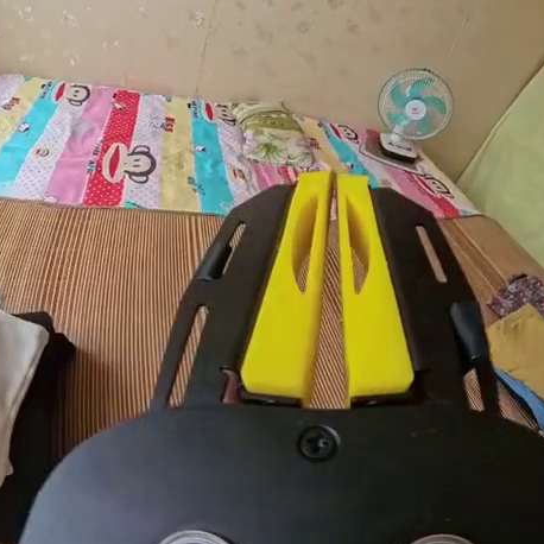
Question: What distance separates point [347, 147] from the camera?
(A) 325.6 cm (B) 68.9 cm (C) 31.7 cm (D) 149.7 cm
Answer: (D)

Question: What distance separates the bamboo mat seen at [103, 279] from the camera?
(A) 154.0 cm (B) 73.8 cm
Answer: (B)

Question: What distance separates the yellow long sleeve seen at [537, 353] from the camera?
(A) 77.2 cm (B) 130.6 cm
Answer: (A)

Question: What distance separates point [234, 152] from the camera?
(A) 184.0 cm (B) 82.4 cm (C) 123.1 cm
Answer: (C)

Question: What distance separates point [90, 330] from the camera?
(A) 22.8 cm (B) 65.7 cm (C) 46.2 cm (D) 32.5 cm
Answer: (B)

